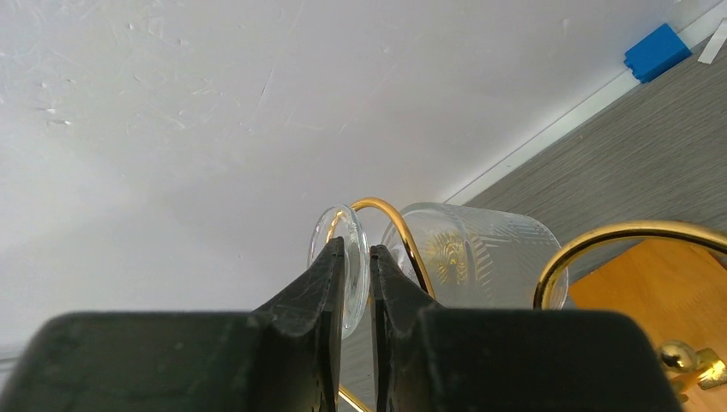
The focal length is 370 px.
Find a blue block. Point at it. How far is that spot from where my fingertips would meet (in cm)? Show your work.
Where the fingertips would meet: at (357, 249), depth ≈ 14.9 cm
Blue block: at (659, 51), depth ≈ 34.8 cm
Ahead = object depth − fingertip depth = 34.8 − 14.9 = 19.9 cm
Right of the fingertips ≈ 28.2 cm
Down from the fingertips ≈ -16.5 cm
Straight-line distance = √(ahead² + right² + down²) = √(19.9² + 28.2² + (-16.5)²) = 38.3 cm
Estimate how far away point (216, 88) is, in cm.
29.2
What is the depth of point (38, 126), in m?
0.285
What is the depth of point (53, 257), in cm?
45.8
